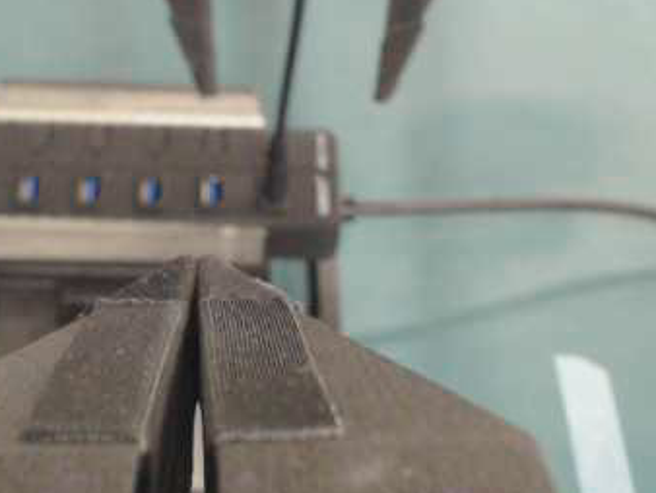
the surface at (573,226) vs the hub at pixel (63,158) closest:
hub at pixel (63,158)
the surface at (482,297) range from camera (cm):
47
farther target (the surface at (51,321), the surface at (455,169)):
surface at (455,169)
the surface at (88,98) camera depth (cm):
45
